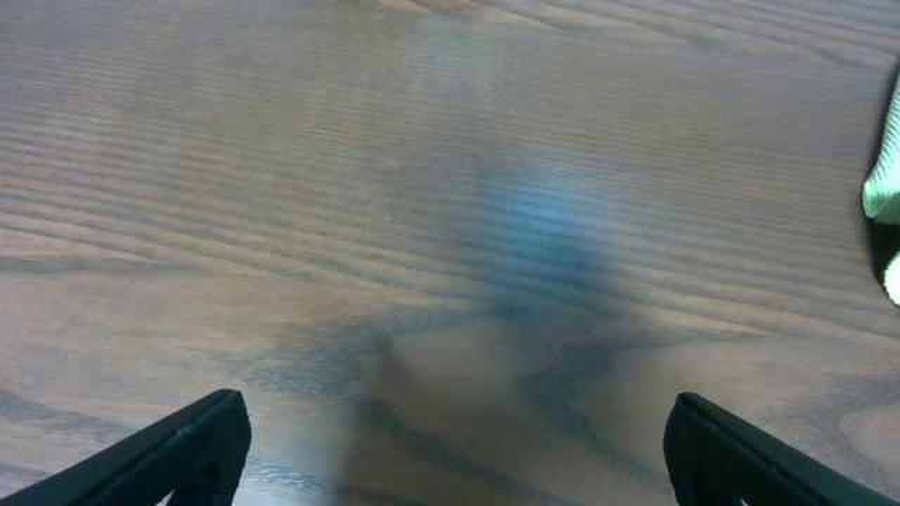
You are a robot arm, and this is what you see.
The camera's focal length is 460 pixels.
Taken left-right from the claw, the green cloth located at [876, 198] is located 0.215 m right.
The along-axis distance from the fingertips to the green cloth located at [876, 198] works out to 0.148 m.
